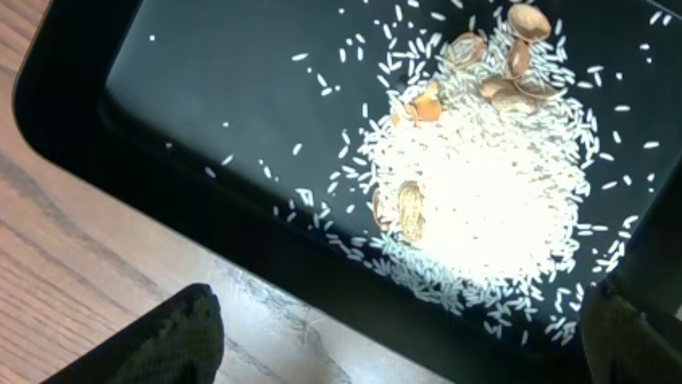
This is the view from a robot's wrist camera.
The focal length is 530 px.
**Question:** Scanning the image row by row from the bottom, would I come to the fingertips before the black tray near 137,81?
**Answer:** Yes

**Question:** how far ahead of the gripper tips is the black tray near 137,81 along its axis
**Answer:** 15.8 cm

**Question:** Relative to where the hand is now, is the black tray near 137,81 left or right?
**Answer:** Left

